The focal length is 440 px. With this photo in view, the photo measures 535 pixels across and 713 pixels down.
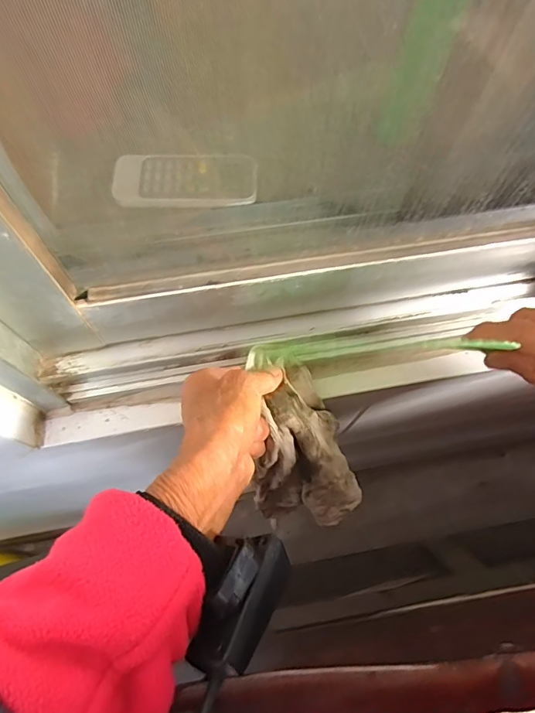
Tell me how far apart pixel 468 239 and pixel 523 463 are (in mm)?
1250

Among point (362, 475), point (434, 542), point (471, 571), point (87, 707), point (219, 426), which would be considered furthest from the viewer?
point (362, 475)

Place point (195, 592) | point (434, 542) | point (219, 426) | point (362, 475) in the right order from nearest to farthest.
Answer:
point (195, 592) < point (219, 426) < point (434, 542) < point (362, 475)

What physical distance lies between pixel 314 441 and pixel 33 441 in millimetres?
220

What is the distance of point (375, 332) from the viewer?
0.378 meters

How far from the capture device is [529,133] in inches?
9.57

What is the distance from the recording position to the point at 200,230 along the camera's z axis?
417 millimetres

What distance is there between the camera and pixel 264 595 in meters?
0.234

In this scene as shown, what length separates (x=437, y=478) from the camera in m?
1.258

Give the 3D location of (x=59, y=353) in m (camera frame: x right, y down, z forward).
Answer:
(-0.174, -0.003, 0.368)

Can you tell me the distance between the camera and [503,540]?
103.6 centimetres

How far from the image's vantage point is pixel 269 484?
40.1cm

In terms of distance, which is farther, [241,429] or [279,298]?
[279,298]

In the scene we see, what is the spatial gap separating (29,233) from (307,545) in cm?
111.4

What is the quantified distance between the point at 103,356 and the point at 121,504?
0.175 meters

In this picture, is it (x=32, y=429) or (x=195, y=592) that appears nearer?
(x=195, y=592)

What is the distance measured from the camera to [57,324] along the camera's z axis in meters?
0.320

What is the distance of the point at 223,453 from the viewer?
253 millimetres

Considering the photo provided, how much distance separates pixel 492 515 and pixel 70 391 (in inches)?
54.21

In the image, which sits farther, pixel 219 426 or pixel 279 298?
pixel 279 298

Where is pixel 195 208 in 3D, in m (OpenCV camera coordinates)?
(-0.068, -0.138, 0.412)

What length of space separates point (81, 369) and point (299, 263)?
0.192 m

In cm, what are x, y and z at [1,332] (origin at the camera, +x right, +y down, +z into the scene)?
(-17.9, -1.6, 29.8)
